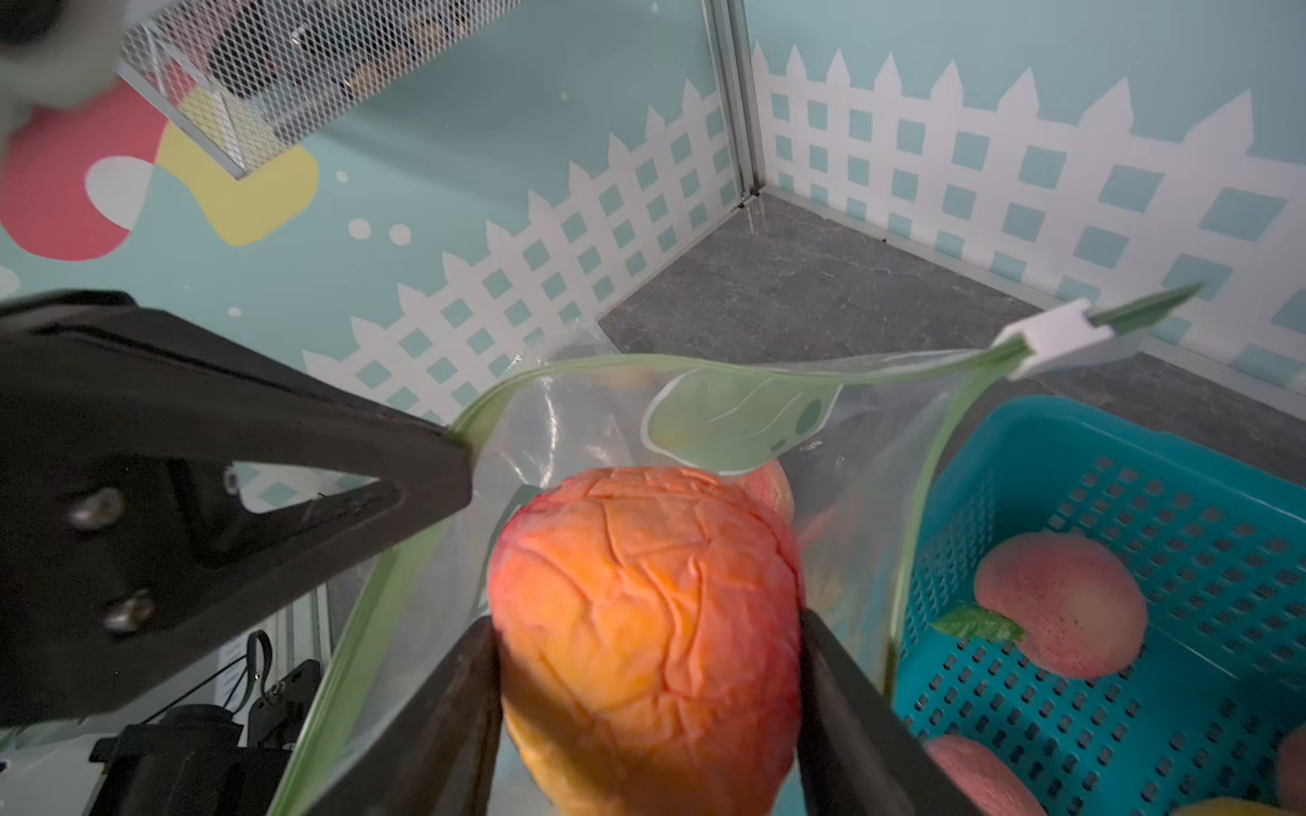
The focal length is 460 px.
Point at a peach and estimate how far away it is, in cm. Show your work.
Position in the image: (646, 579)
Edges: (500, 641), (799, 641)
Size in pixels = 799 - 500 = 299 px
Real size ≈ 5.3 cm
Depth = focal length * real size / size in pixels = 460 * 5.3 / 299 = 8.2 cm
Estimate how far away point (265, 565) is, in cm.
10.2
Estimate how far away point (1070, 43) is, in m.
0.325
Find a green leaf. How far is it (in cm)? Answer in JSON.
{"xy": [968, 621], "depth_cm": 28.2}
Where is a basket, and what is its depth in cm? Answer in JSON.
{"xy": [1145, 740], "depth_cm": 24.7}
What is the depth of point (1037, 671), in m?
0.276
